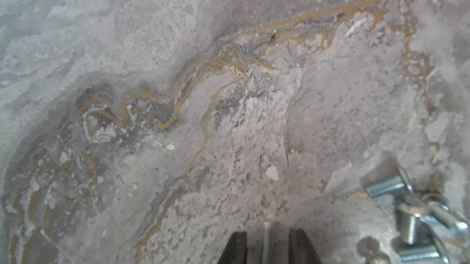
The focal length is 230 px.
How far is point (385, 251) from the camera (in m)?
0.09
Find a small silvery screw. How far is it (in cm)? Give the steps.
Pixel: (434, 249)
Endpoints: (401, 246), (447, 250)
Apparent size = √((447 - 401)² + (250 - 246)²) = 46 px
True size ≈ 1.7 cm
Depth = focal length × true size / apparent size = 230 × 1.7 / 46 = 8.5 cm
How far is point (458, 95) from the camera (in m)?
0.09
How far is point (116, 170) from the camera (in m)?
0.10
